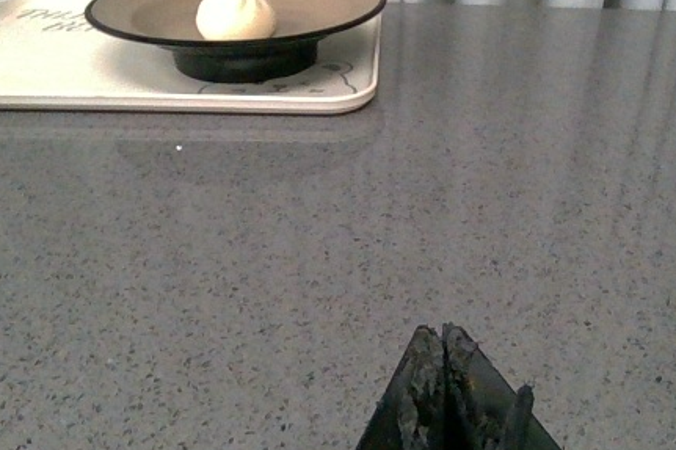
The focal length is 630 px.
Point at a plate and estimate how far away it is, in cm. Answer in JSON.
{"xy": [319, 2], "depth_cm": 52.7}
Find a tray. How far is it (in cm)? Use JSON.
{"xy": [25, 52], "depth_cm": 51.8}
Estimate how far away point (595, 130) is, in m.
0.404
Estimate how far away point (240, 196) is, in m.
0.331
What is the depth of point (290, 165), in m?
0.362
